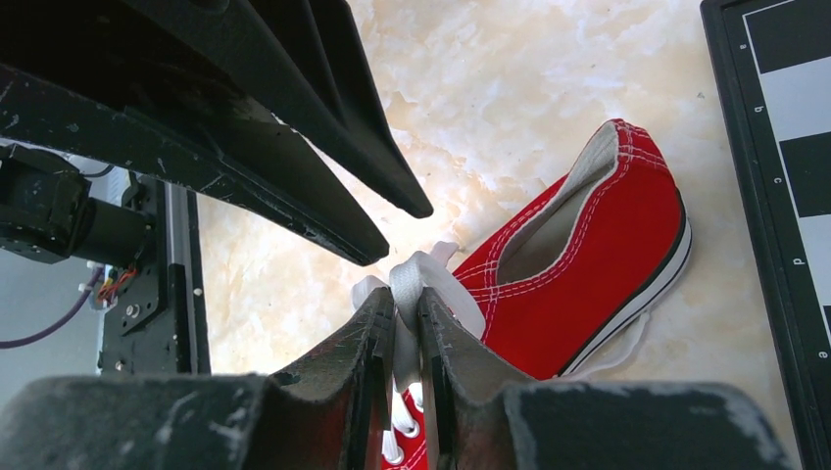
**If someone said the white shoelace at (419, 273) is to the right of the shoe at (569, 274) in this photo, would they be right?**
No.

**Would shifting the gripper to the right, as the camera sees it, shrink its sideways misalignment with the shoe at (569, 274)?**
Yes.

